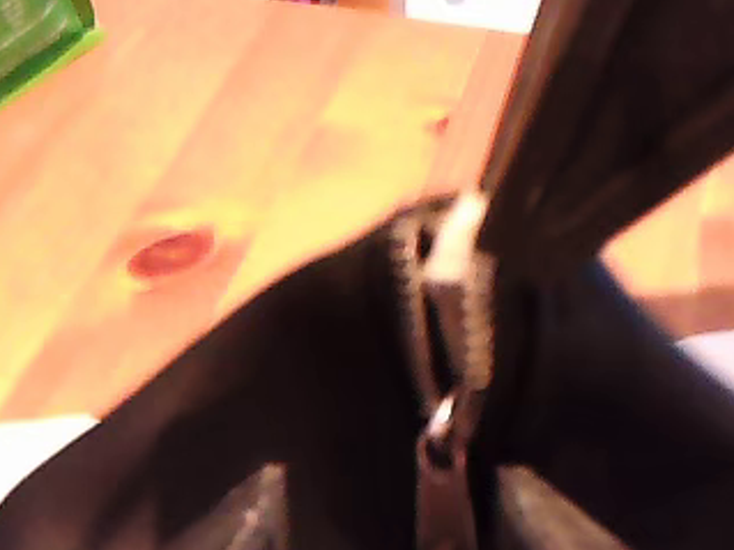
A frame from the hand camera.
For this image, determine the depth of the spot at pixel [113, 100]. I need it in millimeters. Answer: That's 412 millimeters.
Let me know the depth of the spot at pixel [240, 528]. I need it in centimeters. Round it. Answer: Close to 11 centimeters.
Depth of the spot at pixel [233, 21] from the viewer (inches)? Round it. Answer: I'd estimate 17 inches.
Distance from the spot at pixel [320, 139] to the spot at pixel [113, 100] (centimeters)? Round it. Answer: 9 centimeters or so.
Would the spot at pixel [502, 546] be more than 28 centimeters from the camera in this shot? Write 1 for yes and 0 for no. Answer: 0
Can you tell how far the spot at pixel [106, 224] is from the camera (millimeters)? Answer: That's 365 millimeters.
